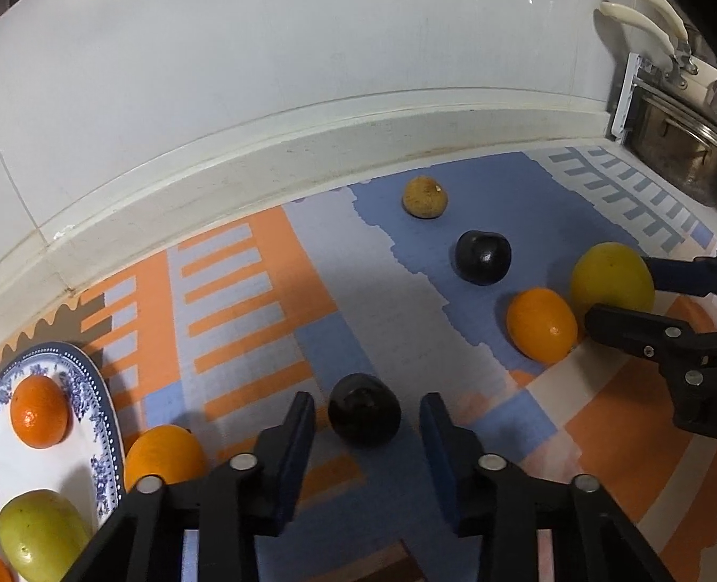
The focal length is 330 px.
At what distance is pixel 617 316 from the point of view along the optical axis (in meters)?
0.105

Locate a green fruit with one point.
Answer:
(40, 539)

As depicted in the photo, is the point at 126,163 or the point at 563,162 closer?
the point at 126,163

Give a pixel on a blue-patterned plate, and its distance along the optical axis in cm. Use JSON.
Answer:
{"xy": [104, 435], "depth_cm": 10.3}

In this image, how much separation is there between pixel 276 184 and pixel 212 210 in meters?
0.052

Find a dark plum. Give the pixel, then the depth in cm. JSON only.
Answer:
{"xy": [365, 409], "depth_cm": 10.3}

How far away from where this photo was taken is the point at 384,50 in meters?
0.209

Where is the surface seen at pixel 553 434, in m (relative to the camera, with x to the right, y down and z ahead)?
(0.081, 0.058, 0.108)

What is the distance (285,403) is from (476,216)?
6.60 inches

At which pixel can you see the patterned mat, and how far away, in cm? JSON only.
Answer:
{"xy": [275, 297], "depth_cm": 16.9}

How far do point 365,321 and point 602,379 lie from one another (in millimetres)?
122

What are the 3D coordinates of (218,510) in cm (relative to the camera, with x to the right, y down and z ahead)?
(-3.1, 4.7, 5.4)

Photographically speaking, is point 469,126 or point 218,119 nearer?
point 218,119

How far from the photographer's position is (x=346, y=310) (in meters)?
0.160

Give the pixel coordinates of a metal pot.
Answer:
[685, 148]

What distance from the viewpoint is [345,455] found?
0.112 m

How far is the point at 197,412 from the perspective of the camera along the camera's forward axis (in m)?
0.126

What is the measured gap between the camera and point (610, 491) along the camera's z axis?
0.280ft

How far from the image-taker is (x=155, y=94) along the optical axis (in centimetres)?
15.9

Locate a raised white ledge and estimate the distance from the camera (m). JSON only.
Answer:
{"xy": [263, 153], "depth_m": 0.216}

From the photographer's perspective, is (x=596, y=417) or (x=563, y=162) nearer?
(x=596, y=417)

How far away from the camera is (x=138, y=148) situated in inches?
6.97

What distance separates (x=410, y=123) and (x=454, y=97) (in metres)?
0.062
